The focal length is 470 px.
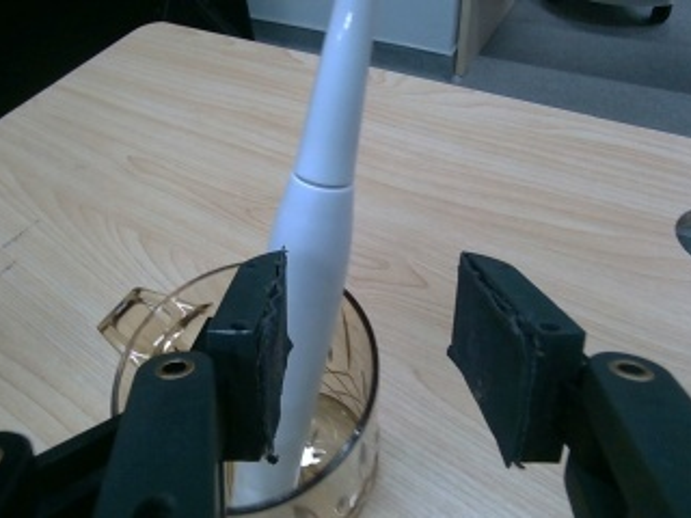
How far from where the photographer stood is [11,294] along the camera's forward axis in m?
0.28

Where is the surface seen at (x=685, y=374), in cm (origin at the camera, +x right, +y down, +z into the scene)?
(15.8, 5.4, 22.2)

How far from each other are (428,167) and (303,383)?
0.22 metres

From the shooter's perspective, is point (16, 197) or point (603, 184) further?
point (16, 197)

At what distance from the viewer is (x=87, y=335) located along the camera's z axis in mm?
263

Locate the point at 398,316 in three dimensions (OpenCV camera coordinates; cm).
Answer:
(2.8, 3.1, 25.4)

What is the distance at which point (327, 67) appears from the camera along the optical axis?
0.11 meters

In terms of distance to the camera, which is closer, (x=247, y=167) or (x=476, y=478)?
(x=476, y=478)

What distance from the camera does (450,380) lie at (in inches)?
9.05

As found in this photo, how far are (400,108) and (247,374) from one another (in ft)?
1.08

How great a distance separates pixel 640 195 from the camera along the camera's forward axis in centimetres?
29.1

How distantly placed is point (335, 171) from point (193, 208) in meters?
0.23

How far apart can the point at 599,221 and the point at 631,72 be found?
1324 mm

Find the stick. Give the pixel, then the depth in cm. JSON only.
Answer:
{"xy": [316, 240], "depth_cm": 12.0}

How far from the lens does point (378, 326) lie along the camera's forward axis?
25.0 cm

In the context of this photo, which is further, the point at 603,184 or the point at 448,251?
the point at 603,184

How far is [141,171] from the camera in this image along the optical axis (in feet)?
1.14

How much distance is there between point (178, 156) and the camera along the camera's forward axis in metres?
0.35

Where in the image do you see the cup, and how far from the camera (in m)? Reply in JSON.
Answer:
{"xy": [357, 432], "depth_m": 0.118}
